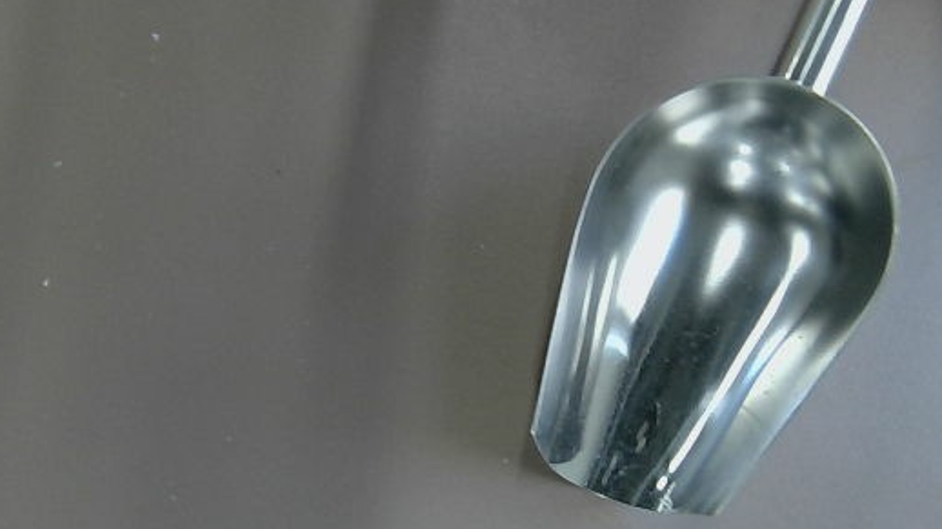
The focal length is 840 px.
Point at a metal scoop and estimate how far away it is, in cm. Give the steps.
Location: (715, 295)
Edges: (605, 158), (893, 240)
Size in pixels = √((893 - 605)² + (240 - 158)²) = 299 px
Actual size ≈ 9.3 cm
Distance = focal length × actual size / size in pixels = 840 × 9.3 / 299 = 26.1 cm
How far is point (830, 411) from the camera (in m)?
0.304
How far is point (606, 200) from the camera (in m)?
0.268
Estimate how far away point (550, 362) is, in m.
0.281
